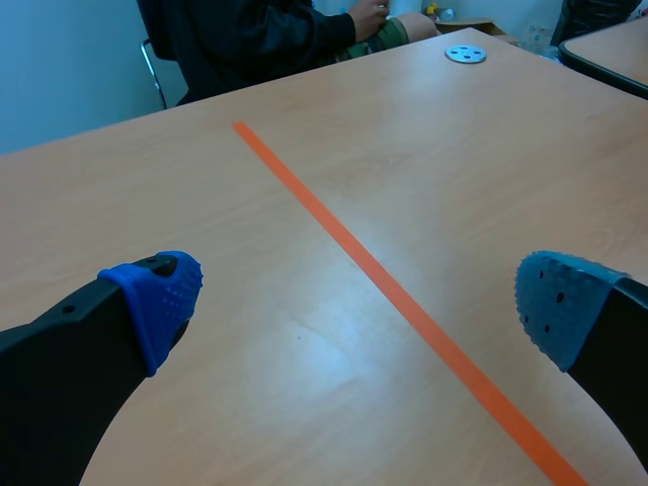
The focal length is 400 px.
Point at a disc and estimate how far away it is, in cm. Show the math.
Pixel: (466, 54)
Edges: (444, 54), (486, 54)
Size in pixels = 486 - 444 = 42 px
Actual size ~ 7.2 cm
Distance from the camera = focal length * actual size / size in pixels = 400 * 7.2 / 42 = 68.6 cm
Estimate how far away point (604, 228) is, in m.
0.42
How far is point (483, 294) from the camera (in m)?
0.37
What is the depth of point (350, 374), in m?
0.32
